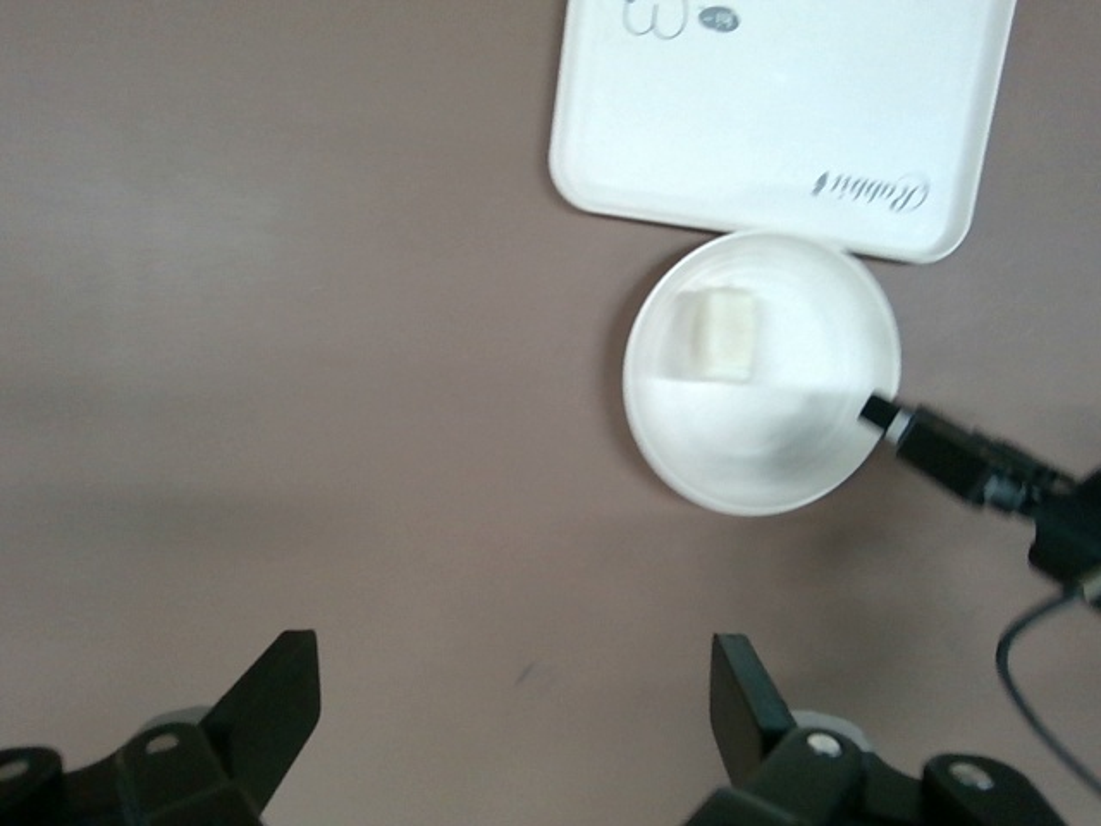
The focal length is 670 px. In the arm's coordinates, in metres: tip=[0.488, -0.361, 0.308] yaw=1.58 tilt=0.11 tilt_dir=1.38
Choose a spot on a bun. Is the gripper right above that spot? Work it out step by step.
Bun: pixel (719, 332)
Where the gripper would land: (495, 460)
Gap right in the picture ≈ 0.150 m
Gap up in the picture ≈ 0.088 m
Picture right, in the arm's axes = (cos(yaw), sin(yaw)) = (cos(1.58), sin(1.58)) = (-0.009, 1.000)
Picture up, in the arm's axes = (-sin(yaw), cos(yaw)) = (-1.000, -0.009)
Move = gap right · picture right + gap up · picture up = 0.150 · (-0.009, 1.000) + 0.088 · (-1.000, -0.009) = (-0.089, 0.149) m
Target = tip + move = (0.488, -0.361) + (-0.089, 0.149) = (0.399, -0.212) m
Distance to move = √((-0.089)² + 0.149²) = 0.174 m
Lined up (within 0.02 m)? 0.174 ≥ 0.02, so no
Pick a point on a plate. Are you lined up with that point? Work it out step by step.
Plate: pixel (809, 431)
Where the gripper would land: (495, 460)
Gap right in the picture ≈ 0.233 m
Gap up in the picture ≈ 0.015 m
Picture right, in the arm's axes = (cos(yaw), sin(yaw)) = (cos(1.58), sin(1.58)) = (-0.009, 1.000)
Picture up, in the arm's axes = (-sin(yaw), cos(yaw)) = (-1.000, -0.009)
Move = gap right · picture right + gap up · picture up = 0.233 · (-0.009, 1.000) + 0.015 · (-1.000, -0.009) = (-0.017, 0.233) m
Target = tip + move = (0.488, -0.361) + (-0.017, 0.233) = (0.471, -0.128) m
Distance to move = √((-0.017)² + 0.233²) = 0.234 m
Lined up (within 0.02 m)? 0.234 ≥ 0.02, so no
